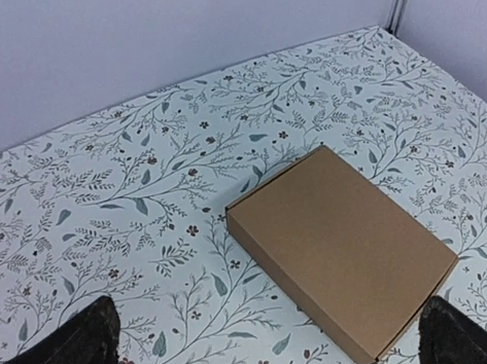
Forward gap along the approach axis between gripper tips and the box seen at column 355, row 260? 23.7 centimetres.
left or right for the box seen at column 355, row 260 Right.
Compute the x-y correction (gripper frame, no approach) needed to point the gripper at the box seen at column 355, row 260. Right: 10.3 centimetres, then down: 20.7 centimetres.
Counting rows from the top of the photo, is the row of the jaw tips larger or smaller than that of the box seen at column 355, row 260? Larger.
